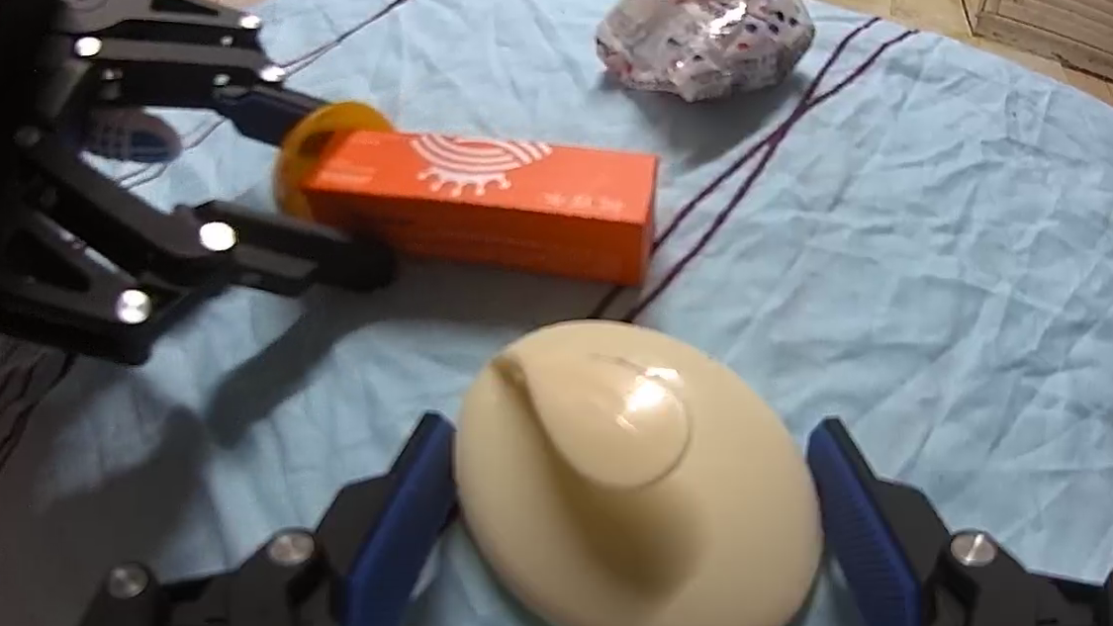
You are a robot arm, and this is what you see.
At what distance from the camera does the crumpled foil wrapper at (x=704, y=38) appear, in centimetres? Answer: It's about 17.9 centimetres away.
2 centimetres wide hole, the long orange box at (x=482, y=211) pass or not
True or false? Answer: False.
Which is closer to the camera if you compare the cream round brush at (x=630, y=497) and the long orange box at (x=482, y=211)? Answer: The cream round brush is nearer.
